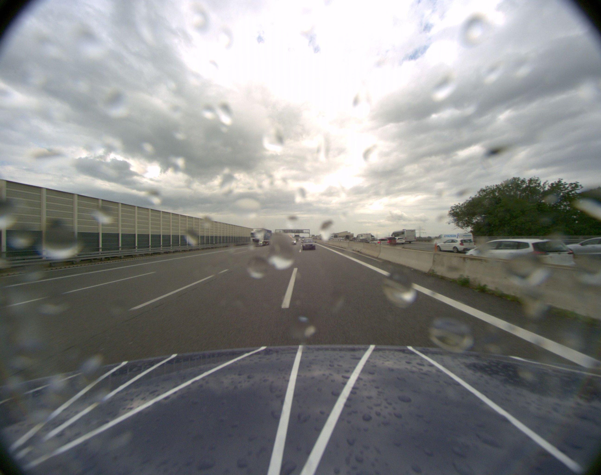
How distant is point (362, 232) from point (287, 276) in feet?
157

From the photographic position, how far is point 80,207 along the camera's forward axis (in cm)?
1714

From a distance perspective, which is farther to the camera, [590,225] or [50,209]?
[590,225]

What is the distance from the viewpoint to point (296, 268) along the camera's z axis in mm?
11276

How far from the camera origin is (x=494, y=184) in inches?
2489

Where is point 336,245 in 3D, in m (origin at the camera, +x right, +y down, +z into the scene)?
(5.27, 0.88, 31.92)

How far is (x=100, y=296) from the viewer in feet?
22.3

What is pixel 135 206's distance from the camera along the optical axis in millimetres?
22656

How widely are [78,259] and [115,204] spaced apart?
6943mm

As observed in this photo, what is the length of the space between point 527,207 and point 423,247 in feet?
139

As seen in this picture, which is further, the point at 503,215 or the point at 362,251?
the point at 503,215

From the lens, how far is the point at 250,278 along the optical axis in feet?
28.6

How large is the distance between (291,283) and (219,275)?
4.17 m

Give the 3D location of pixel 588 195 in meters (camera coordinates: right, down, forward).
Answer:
(75.89, -11.77, 55.77)

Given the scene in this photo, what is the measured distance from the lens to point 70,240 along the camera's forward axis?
1642 cm

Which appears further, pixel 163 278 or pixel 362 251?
pixel 362 251

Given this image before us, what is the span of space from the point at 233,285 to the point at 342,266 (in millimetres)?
5938

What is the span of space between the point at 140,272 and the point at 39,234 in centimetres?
973

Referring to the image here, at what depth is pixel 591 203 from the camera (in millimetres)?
51380

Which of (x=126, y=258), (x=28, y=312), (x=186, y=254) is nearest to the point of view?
(x=28, y=312)

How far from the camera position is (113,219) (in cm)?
2015

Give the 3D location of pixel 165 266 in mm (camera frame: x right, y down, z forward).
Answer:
(-9029, 1786, 14000)

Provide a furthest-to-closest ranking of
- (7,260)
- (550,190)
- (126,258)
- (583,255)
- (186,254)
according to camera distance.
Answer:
(550,190) > (186,254) > (126,258) > (7,260) > (583,255)
